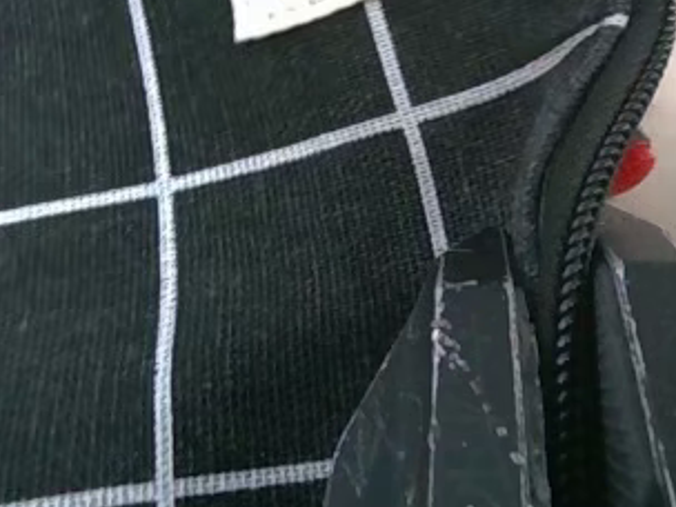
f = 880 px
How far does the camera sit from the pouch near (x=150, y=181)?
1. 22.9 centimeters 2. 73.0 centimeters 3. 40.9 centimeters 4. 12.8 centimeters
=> 4.
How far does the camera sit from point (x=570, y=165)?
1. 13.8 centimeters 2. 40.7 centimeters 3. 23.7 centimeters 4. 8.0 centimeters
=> 4.
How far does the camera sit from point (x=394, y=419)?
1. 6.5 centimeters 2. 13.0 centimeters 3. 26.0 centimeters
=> 1.
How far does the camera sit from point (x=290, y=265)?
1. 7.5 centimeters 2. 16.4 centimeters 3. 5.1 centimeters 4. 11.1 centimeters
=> 4.
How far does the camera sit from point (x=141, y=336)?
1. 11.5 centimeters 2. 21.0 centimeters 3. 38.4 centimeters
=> 1.
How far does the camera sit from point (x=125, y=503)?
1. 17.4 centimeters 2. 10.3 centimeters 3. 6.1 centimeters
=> 2.
